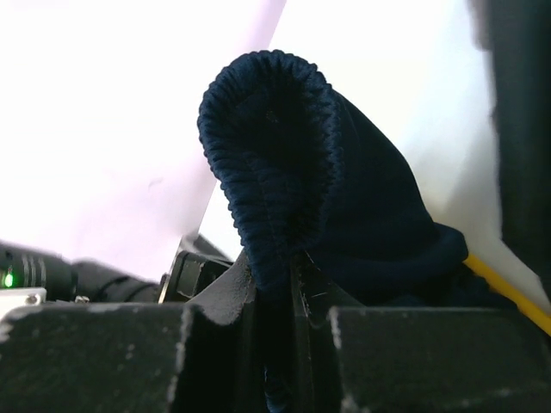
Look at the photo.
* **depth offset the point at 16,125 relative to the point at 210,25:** -14 cm.
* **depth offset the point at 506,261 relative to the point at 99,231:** -33 cm.
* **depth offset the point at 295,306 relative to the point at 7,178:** -50 cm.
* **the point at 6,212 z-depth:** 59 cm.
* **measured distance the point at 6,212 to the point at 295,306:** 71 cm.
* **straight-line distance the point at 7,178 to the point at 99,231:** 19 cm.
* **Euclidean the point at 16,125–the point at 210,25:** 41 cm.
